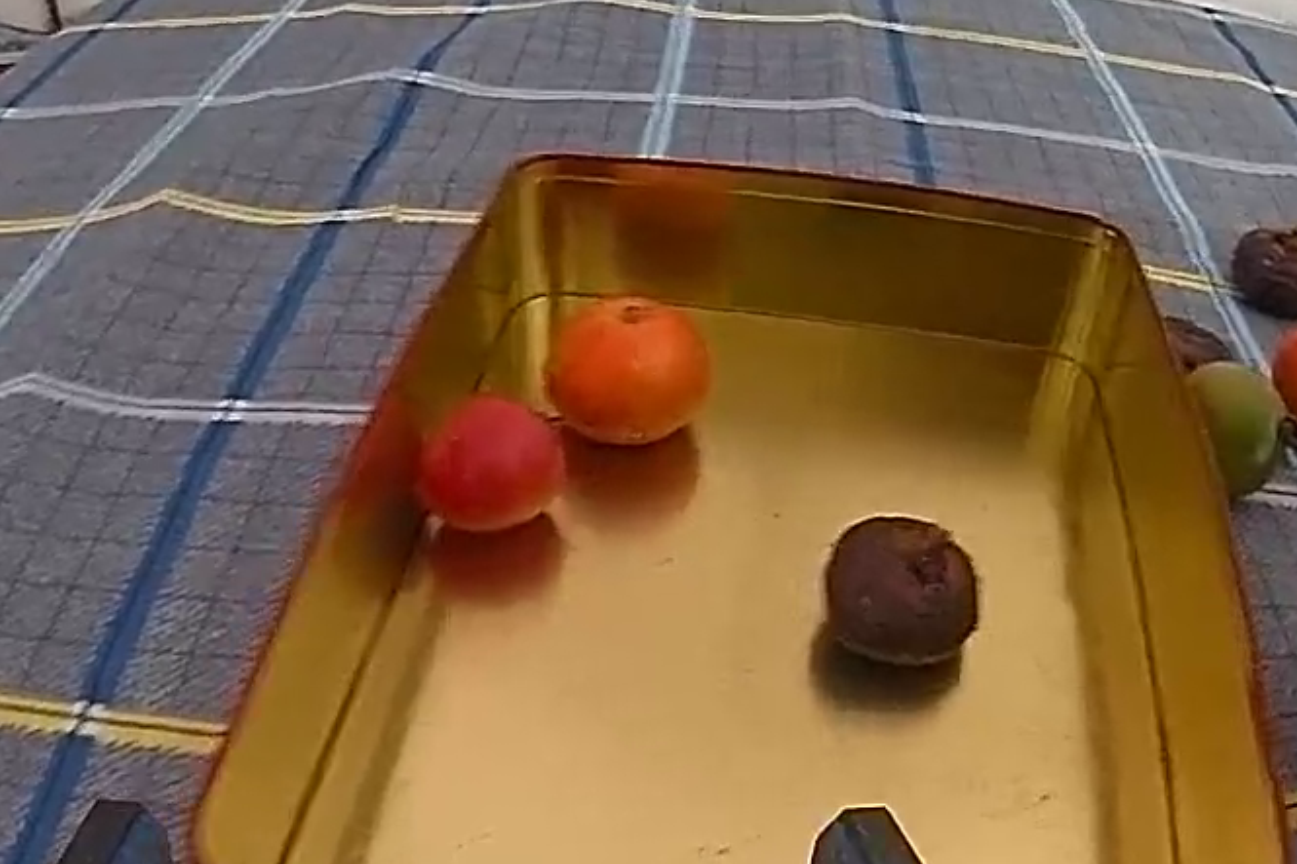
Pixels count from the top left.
The spot occupied by the orange fruit at (x=627, y=373) is where the red tomato at (x=496, y=461) needs to end up; what move in the camera's left/right, up/down and forward/back directions gets it there? Use mm.
right by 32, up by 22 and forward by 18

Based on the image, is the orange fruit at (x=627, y=373) more than 60 millimeters across? Yes or no?
no

